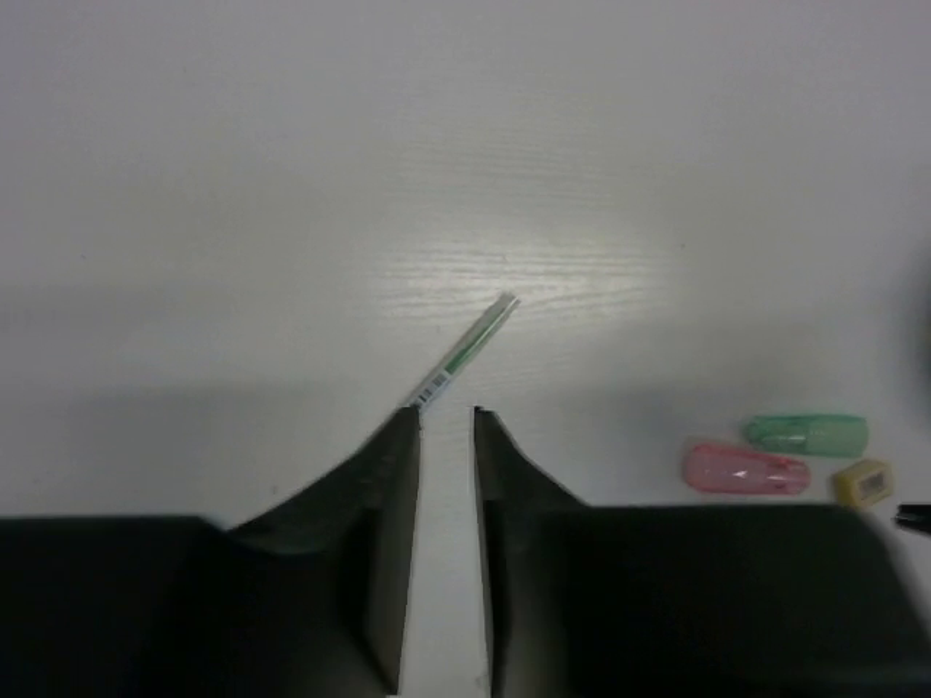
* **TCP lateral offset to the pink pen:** right: 6.0 inches
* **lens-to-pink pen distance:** 12.8 inches
